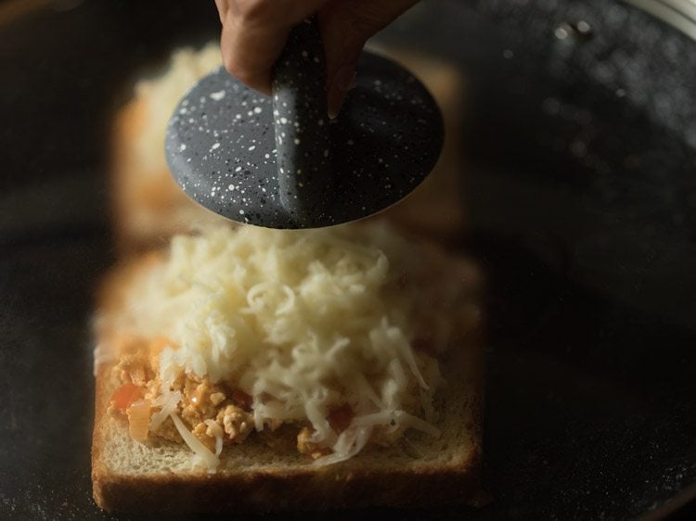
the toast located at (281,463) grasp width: 11.3 centimetres.
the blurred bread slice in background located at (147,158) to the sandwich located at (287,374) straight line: 10.5 centimetres.
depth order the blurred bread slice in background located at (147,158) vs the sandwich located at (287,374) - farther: The blurred bread slice in background.
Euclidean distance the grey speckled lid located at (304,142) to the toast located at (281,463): 9.2 centimetres.
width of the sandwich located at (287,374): 11.1 centimetres.
